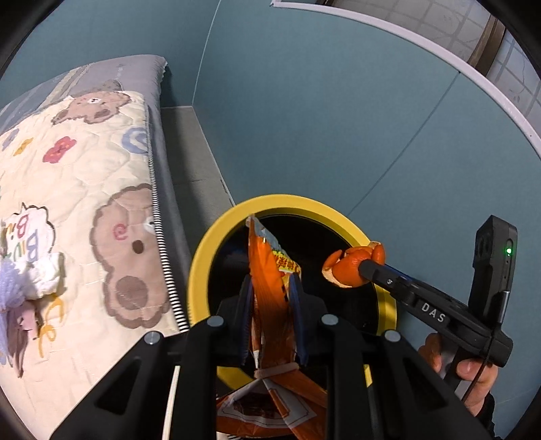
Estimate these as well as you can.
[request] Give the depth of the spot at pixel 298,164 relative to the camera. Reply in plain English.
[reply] 531 millimeters.
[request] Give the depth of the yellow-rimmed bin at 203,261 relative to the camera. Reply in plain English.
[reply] 195 millimeters.
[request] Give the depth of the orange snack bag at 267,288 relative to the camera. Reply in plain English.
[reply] 101 millimeters.
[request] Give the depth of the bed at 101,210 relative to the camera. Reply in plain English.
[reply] 204 millimeters.
